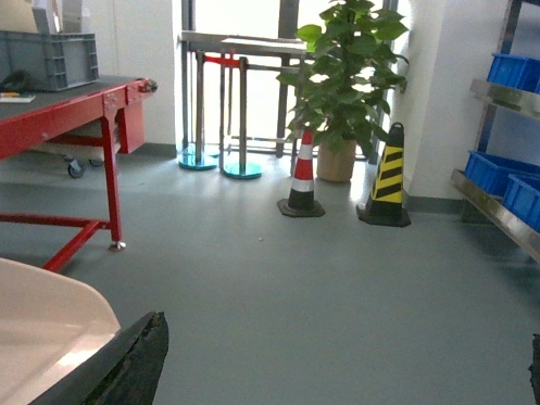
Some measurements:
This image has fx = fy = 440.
please estimate depth for pixel column 17, row 275
(Unit: cm) Digits only.
30.3

depth of the tray at column 14, row 314
(Unit: cm) Digits only.
29.7

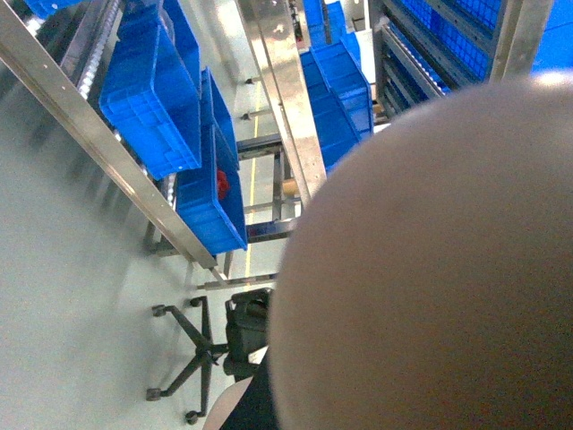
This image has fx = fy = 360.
please estimate depth for pixel column 450, row 61
(Unit: cm) Digits only.
114.4

depth of pixel column 390, row 320
(Unit: cm) Digits only.
6.1

